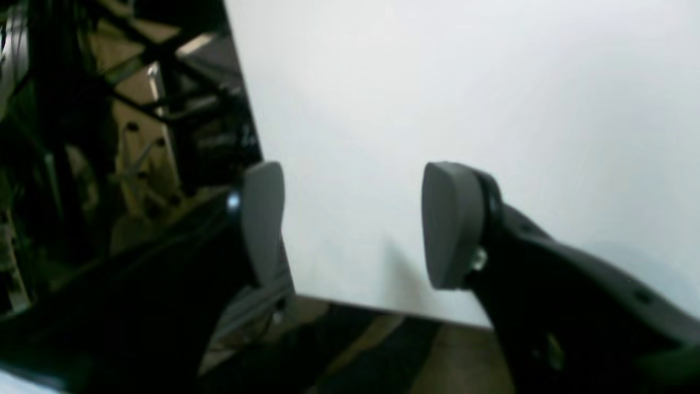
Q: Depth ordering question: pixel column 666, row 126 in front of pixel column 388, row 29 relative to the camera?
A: Yep.
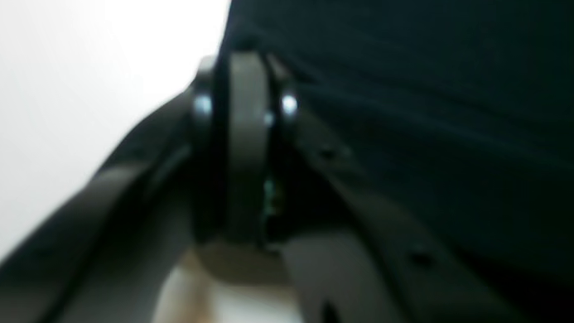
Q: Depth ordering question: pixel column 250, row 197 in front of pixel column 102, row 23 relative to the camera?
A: Yep.
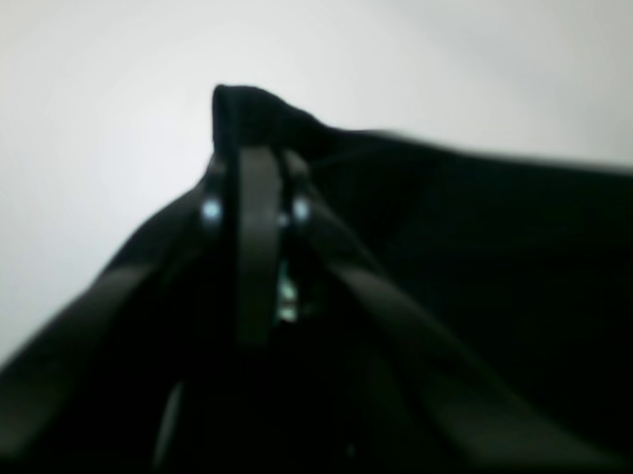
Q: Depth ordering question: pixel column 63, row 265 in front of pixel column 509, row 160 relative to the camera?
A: Yep.
